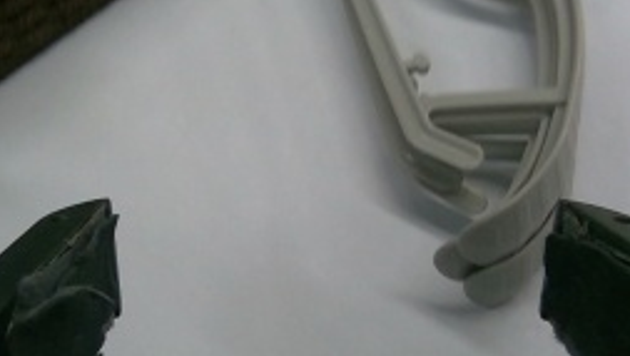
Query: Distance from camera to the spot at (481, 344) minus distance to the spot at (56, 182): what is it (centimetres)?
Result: about -8.6 cm
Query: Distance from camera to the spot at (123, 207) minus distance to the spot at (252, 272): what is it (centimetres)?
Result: about 3.5 cm
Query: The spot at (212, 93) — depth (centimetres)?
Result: about 29.3 cm
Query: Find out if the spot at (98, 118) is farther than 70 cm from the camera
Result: no
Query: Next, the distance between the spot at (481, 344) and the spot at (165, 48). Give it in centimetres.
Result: about 24.8 cm
